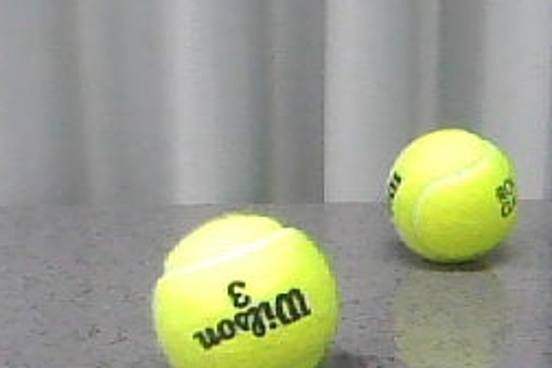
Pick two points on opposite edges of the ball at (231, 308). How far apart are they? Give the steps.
Actual span ≈ 6.7 cm
Edge pixels: (159, 335), (331, 272)
Span in the image = √((331 − 159)² + (335 − 272)²) = 183 px
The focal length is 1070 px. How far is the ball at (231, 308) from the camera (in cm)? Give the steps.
Distance from the camera = focal length × actual span ÷ span in the image = 1070 × 6.7 ÷ 183 = 39.2 cm
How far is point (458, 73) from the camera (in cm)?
68.0
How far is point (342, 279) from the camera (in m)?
0.537
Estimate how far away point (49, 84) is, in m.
0.681
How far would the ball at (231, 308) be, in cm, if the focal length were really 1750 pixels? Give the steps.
Distance from the camera = focal length × actual span ÷ span in the image = 1750 × 6.7 ÷ 183 = 64.1 cm
